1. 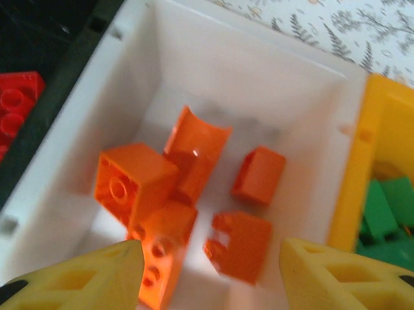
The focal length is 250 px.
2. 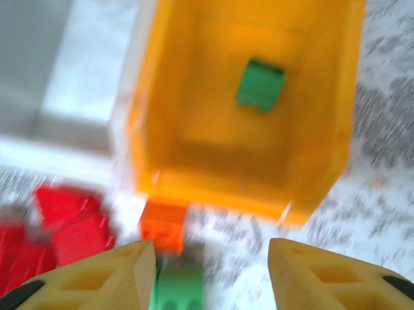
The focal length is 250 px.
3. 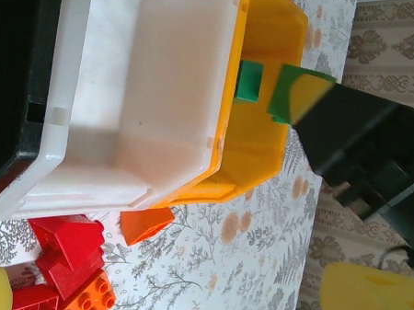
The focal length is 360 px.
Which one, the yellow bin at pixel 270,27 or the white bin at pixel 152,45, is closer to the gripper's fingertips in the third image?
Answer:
the white bin
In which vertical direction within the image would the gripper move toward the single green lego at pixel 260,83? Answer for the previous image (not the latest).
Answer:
up
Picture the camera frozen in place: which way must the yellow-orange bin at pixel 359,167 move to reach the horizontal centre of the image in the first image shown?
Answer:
left
